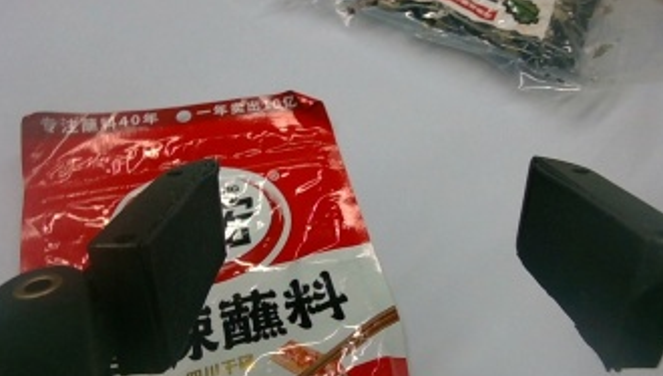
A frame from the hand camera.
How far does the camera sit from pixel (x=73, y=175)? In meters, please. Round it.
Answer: Around 0.22 meters.
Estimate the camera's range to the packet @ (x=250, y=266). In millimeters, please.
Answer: Maybe 203 millimeters.
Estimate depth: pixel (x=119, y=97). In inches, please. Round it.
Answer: It's about 10 inches away.
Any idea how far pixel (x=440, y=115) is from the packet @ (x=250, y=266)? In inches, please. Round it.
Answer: About 6 inches.
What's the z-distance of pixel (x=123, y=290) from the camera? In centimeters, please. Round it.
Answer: Roughly 7 centimeters from the viewpoint.
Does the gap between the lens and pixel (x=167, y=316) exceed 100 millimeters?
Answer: No
